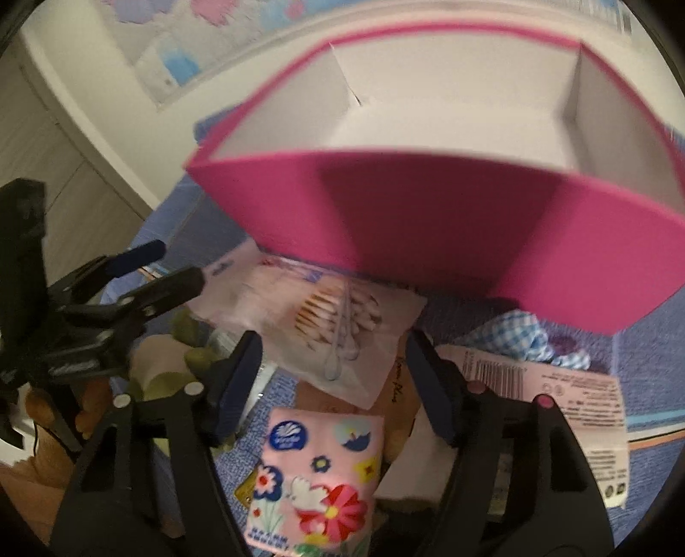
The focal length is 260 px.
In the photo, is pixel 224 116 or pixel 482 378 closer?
pixel 482 378

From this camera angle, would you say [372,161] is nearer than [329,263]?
Yes

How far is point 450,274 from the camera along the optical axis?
12.0cm

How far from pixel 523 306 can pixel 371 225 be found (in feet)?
0.305

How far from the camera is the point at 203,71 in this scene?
0.350 metres

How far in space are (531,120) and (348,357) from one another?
287 mm

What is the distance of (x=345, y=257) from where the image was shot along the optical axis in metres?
0.158

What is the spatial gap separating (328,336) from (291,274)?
0.060 m

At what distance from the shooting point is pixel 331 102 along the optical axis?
25.9 cm

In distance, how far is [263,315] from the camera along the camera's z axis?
0.156 metres

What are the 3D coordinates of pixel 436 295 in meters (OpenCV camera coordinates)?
(0.062, 0.016, 0.149)

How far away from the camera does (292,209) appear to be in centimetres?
13.1

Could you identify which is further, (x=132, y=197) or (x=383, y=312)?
(x=132, y=197)

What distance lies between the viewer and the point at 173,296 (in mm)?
115

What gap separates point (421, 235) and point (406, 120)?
0.212 m

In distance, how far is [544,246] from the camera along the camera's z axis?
2.76 inches

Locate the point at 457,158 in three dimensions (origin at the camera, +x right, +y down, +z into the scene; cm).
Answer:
(3.4, -3.0, 6.1)

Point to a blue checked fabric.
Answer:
(513,334)

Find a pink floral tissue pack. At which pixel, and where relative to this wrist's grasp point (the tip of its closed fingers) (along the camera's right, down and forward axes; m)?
(317,479), offset (-0.007, 0.047, -0.049)
